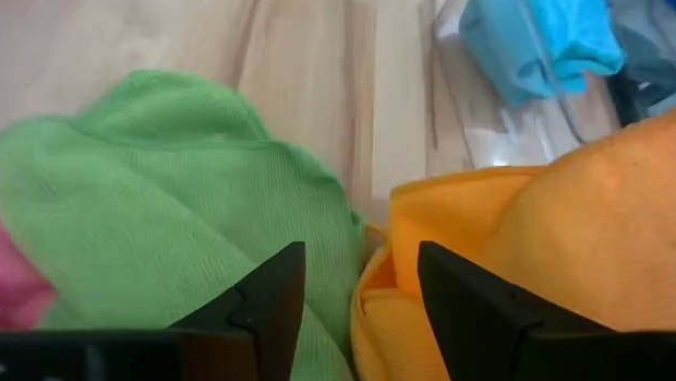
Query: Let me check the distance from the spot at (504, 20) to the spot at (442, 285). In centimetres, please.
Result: 26.3 centimetres.
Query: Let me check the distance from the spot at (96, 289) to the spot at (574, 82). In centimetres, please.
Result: 35.6 centimetres.
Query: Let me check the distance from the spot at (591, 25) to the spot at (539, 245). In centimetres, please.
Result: 26.7 centimetres.
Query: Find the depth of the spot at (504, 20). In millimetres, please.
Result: 275 millimetres.
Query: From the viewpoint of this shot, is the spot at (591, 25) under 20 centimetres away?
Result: No.
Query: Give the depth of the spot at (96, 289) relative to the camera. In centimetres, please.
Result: 13.1 centimetres.
